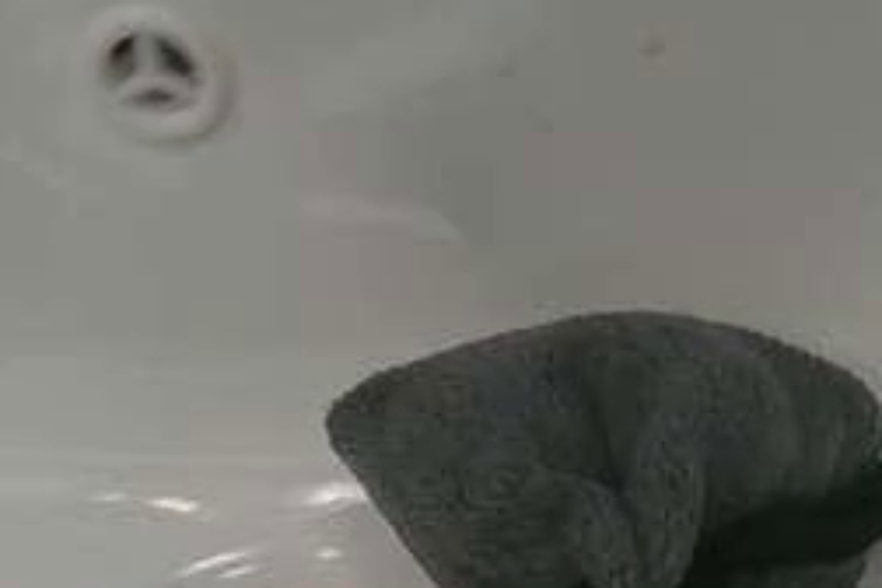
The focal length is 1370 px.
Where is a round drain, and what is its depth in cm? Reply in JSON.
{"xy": [155, 75], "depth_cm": 25.8}
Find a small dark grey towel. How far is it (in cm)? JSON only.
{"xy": [607, 456], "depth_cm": 21.4}
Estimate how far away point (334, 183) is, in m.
0.27
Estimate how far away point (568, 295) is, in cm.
26.7
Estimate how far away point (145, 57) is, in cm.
25.7
